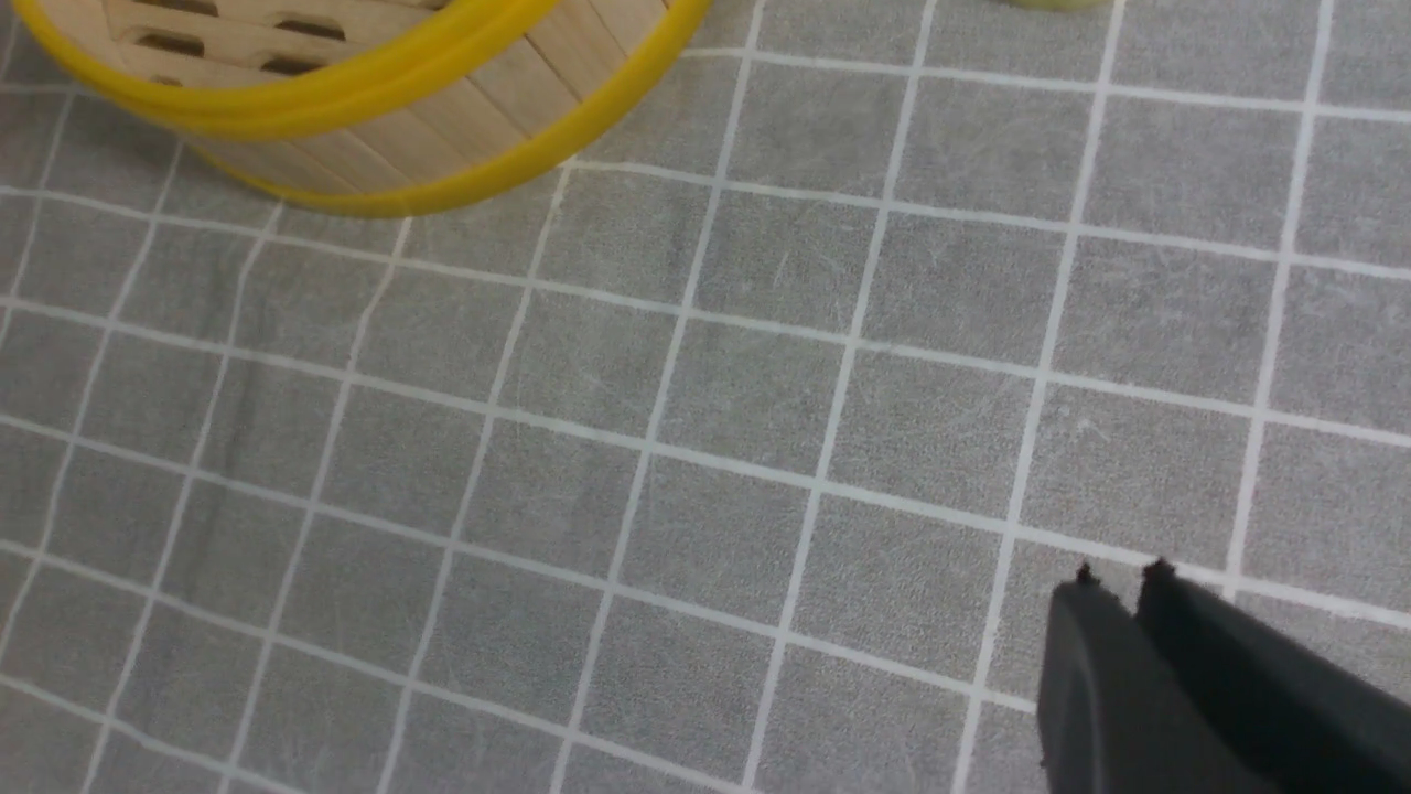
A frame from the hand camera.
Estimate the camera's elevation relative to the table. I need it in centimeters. It's 25.2 centimeters up.
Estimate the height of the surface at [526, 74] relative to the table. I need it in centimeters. Its height is 3.8 centimeters.
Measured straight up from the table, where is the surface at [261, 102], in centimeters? Its height is 6.2 centimeters.
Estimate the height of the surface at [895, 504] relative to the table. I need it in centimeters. Its height is 0.0 centimeters.
